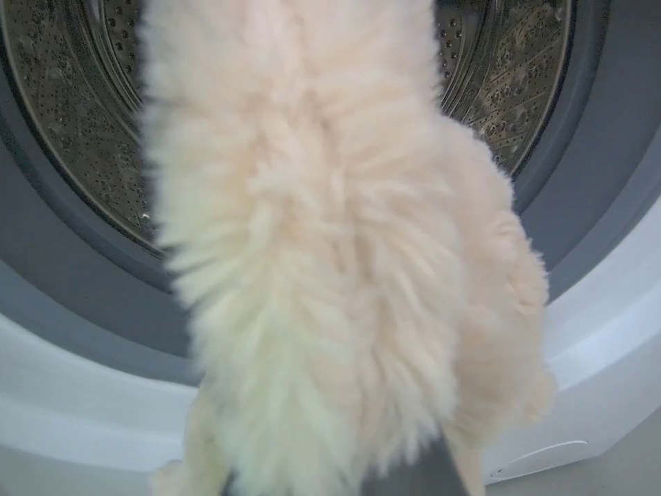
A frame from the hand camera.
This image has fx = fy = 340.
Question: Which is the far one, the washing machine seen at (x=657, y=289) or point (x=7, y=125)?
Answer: The washing machine seen at (x=657, y=289).

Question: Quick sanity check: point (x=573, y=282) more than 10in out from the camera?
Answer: Nope

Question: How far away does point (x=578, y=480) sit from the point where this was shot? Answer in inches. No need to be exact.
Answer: Close to 16in.

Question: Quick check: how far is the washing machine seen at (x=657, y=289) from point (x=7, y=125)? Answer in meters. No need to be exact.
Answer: Roughly 0.37m.

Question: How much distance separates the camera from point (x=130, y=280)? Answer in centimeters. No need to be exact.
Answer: The camera is 20cm from point (x=130, y=280).

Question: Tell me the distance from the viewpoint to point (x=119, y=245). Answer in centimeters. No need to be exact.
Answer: Maybe 21cm.

